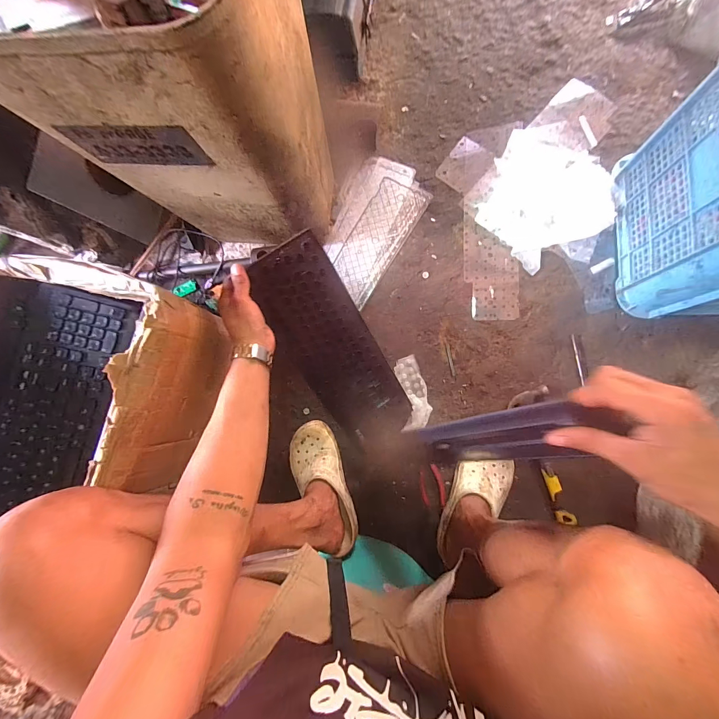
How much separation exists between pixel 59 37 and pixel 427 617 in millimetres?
683

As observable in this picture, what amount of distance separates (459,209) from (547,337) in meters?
0.343

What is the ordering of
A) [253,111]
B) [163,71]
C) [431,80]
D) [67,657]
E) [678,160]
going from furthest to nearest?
1. [431,80]
2. [678,160]
3. [253,111]
4. [163,71]
5. [67,657]

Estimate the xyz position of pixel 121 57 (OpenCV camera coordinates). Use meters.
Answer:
(-0.210, -0.267, 0.284)

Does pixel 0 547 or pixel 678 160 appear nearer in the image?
pixel 0 547

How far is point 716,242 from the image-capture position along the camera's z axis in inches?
17.69

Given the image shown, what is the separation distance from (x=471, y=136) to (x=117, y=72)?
674 millimetres

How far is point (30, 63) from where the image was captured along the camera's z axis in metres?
0.301

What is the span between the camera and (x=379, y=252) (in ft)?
2.421

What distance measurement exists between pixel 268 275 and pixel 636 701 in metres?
0.545

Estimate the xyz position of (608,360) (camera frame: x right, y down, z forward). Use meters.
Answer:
(0.515, 0.003, 0.664)

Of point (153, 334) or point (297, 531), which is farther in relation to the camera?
point (297, 531)

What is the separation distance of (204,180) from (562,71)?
2.617 feet

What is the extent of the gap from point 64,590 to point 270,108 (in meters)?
0.519

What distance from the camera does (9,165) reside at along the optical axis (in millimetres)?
540

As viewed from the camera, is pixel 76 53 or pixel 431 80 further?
pixel 431 80

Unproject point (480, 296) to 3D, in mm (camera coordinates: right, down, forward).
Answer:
(269, -141, 713)

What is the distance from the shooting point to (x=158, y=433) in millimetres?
437

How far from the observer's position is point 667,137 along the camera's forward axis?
1.756 ft

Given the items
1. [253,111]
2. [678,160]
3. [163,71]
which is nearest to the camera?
[163,71]

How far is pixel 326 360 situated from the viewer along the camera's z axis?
23.20 inches

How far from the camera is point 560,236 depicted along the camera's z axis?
0.685 m

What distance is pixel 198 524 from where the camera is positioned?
1.034 feet
